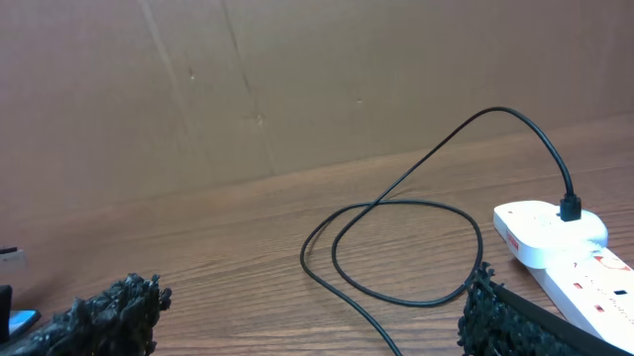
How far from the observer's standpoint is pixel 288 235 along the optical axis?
0.457m

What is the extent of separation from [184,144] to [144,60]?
170 mm

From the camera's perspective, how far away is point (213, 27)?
0.554 meters

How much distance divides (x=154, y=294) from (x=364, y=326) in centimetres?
24.7

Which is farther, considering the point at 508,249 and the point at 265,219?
the point at 265,219

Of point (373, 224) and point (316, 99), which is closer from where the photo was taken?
point (373, 224)

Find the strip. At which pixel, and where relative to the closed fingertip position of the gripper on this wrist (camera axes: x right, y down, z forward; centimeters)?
[584,267], offset (22.5, 4.1, 17.0)

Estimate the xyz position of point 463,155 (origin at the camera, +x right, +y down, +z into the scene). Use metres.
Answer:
(0.257, -0.036, 0.553)

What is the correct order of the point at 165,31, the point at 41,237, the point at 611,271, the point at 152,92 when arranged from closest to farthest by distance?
the point at 611,271, the point at 165,31, the point at 152,92, the point at 41,237

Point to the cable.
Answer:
(411, 304)

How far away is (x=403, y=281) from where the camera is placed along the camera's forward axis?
1.097 ft

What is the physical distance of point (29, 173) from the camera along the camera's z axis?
716 mm

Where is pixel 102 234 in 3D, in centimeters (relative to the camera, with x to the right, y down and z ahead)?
(-39.7, 11.0, 59.8)

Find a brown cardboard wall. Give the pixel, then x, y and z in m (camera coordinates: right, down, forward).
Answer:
(297, 89), at (-0.030, -0.159, 0.588)

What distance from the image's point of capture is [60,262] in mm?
541

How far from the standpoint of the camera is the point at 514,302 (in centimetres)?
7.6

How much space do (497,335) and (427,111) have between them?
0.552 metres

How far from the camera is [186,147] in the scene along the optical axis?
656 millimetres

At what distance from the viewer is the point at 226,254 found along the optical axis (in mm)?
449

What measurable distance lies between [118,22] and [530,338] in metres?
0.703
